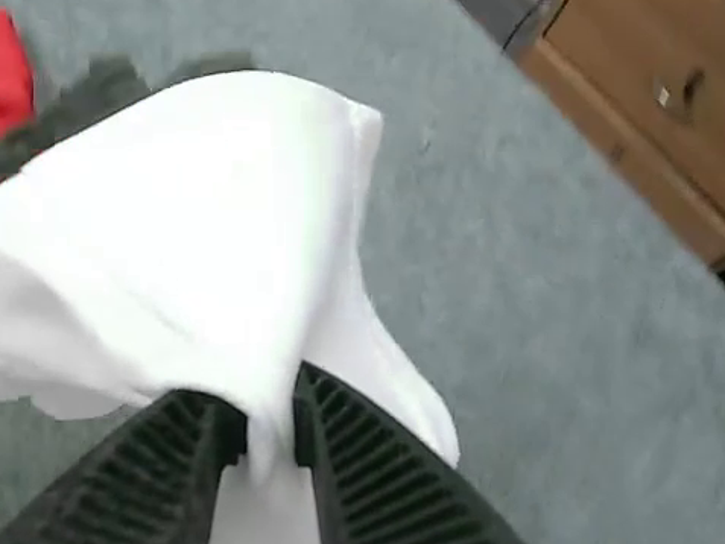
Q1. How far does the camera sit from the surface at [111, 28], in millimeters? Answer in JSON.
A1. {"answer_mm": 411}

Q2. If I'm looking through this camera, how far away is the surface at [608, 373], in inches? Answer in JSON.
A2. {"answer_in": 15.1}

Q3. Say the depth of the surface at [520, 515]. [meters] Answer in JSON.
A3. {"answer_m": 0.344}

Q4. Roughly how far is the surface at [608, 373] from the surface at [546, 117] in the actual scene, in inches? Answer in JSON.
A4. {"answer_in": 6.5}

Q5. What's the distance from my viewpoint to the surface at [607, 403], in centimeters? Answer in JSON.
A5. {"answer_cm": 37.7}

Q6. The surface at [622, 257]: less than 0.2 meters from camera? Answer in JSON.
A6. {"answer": false}

